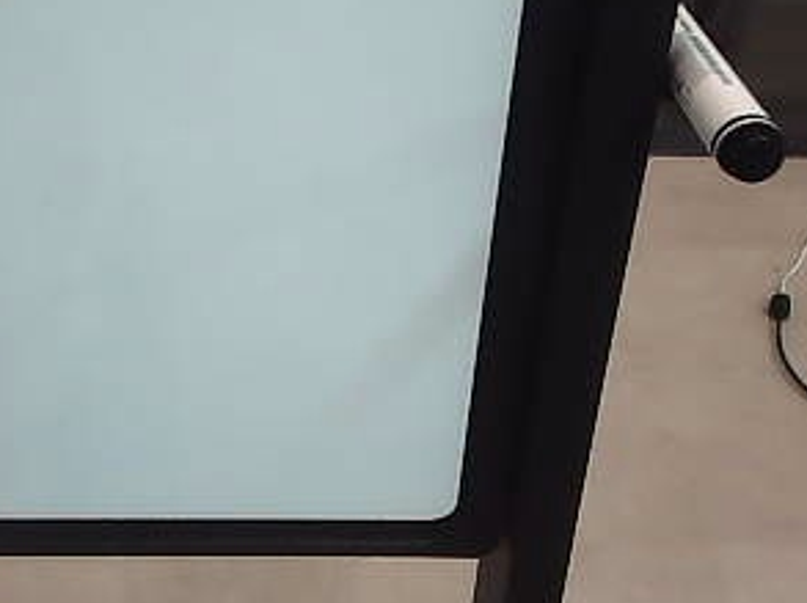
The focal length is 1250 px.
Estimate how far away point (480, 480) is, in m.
0.422
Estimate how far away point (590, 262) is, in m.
0.366
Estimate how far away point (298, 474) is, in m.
0.421
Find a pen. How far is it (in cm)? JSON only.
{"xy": [717, 100], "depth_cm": 33.0}
